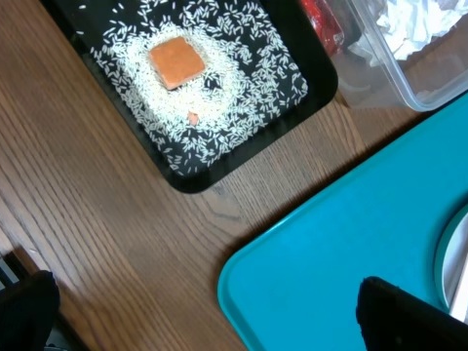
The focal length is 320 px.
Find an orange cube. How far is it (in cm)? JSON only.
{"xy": [178, 59], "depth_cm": 28.2}
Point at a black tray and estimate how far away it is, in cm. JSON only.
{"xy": [183, 175], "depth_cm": 31.7}
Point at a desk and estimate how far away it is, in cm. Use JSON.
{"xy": [12, 175], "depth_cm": 29.2}
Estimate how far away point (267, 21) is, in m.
0.314
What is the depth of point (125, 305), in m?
0.323
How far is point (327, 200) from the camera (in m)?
0.350
